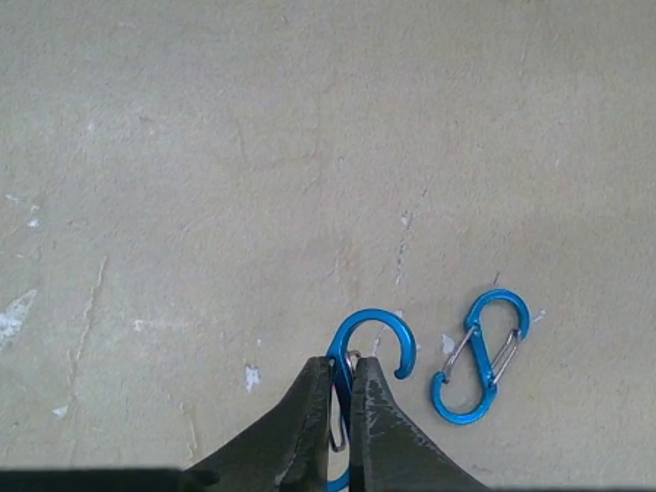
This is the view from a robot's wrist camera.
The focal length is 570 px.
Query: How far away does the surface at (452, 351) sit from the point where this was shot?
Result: ~8.0 inches
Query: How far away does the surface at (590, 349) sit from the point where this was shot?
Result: ~8.1 inches
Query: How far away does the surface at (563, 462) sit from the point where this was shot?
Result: ~7.9 inches
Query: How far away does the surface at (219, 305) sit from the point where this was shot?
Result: ~8.0 inches
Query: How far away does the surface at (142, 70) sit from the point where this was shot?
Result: ~8.3 inches
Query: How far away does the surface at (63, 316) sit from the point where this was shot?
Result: ~7.9 inches
